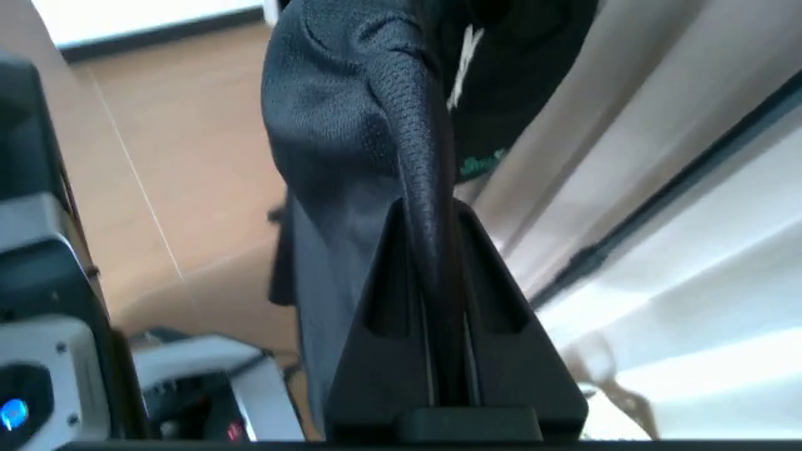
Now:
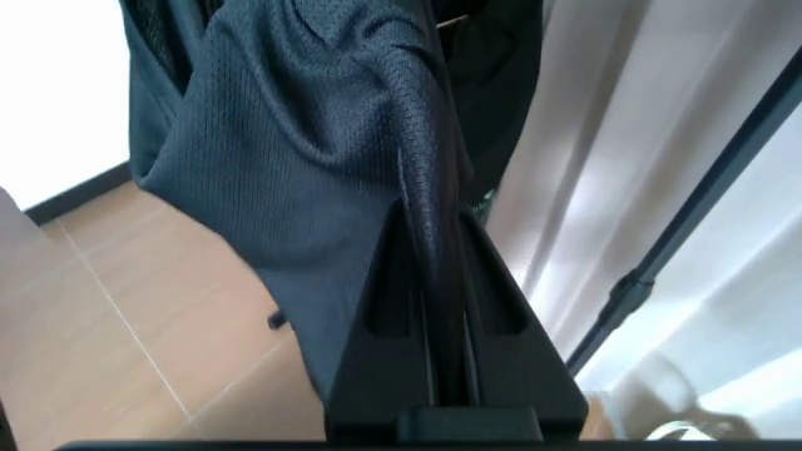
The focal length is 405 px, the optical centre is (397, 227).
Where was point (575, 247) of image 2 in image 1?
[561, 221]
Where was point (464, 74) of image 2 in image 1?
[511, 35]
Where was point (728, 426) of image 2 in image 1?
[633, 404]
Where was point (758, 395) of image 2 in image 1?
[667, 383]
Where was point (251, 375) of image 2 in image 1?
[243, 255]
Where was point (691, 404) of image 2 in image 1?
[609, 377]
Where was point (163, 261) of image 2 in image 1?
[182, 131]
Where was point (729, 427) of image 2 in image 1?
[633, 405]
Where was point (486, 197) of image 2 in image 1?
[496, 154]
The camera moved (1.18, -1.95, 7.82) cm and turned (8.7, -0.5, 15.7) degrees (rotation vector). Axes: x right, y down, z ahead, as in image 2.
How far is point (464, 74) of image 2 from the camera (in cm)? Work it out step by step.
In image 1: (511, 35)
Lens distortion: small
Without the rotation = (511, 35) rotated by (-8.7, 0.5, -15.7) degrees = (463, 83)
Disparity in y = 83 − 74 = 9 px, too small to triangulate
Estimated depth ≈ 49.7 cm
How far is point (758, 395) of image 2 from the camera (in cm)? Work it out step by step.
In image 1: (667, 383)
Lens distortion: small
Without the rotation = (667, 383) rotated by (-8.7, 0.5, -15.7) degrees = (731, 371)
Disparity in x = 731 − 758 = -27 px
Pixels from centre = 731 − 397 = 334 px
Depth = (focal length × move right − pixels from centre × move ahead) ÷ disparity = (405 × 1.18 − 334 × 7.82) ÷ (-27) = (477.9 − 2611.88) ÷ (-27) = -2133.98 ÷ (-27) = 79.0 cm
